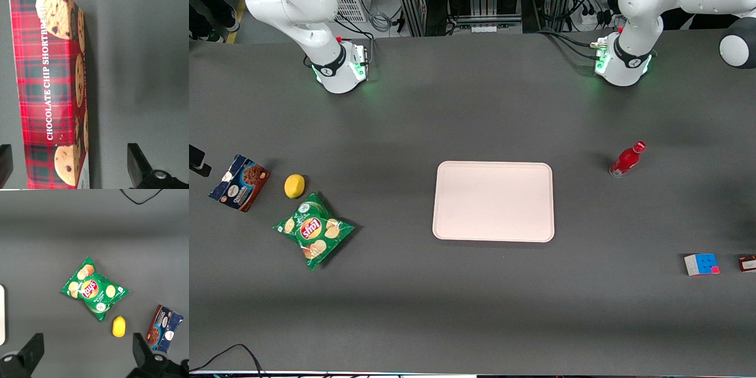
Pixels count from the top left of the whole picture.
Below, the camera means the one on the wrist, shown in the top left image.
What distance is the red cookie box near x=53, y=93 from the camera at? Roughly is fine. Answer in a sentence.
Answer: Its depth is about 14 cm.
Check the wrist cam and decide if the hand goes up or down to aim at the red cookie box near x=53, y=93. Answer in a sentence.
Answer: Nudge it up.
